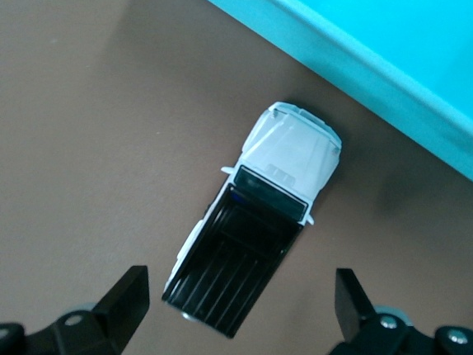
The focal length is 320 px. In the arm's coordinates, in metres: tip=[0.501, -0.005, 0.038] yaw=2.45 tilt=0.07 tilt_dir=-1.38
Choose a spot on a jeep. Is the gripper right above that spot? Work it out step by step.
Jeep: pixel (255, 248)
Going straight down, the gripper lands at: (244, 274)
Offset right in the picture ~ 0.006 m
Offset up in the picture ~ 0.016 m
Picture right, in the arm's axes = (cos(yaw), sin(yaw)) = (cos(2.45), sin(2.45)) = (-0.770, 0.638)
Picture up, in the arm's axes = (-sin(yaw), cos(yaw)) = (-0.638, -0.770)
Move = offset right * picture right + offset up * picture up = 0.006 * (-0.770, 0.638) + 0.016 * (-0.638, -0.770) = (-0.015, -0.008) m
New position = tip + move = (0.501, -0.005) + (-0.015, -0.008) = (0.486, -0.013) m
Distance to move = sqrt((-0.015)**2 + (-0.008)**2) = 0.017 m
Lined up (within 0.02 m)? 0.017 < 0.02, so yes
